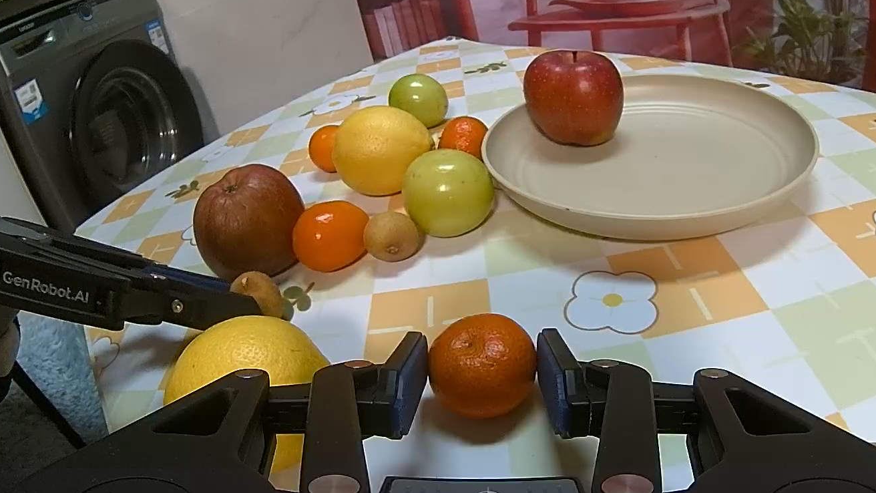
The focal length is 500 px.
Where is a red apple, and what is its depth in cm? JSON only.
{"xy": [573, 97], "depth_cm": 28.5}
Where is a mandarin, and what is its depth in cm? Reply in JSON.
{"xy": [483, 365], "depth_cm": 13.6}
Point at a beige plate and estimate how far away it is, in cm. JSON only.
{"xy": [704, 172], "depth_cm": 26.2}
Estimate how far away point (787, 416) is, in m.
0.068
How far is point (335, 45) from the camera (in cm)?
119.8
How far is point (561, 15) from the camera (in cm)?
89.8
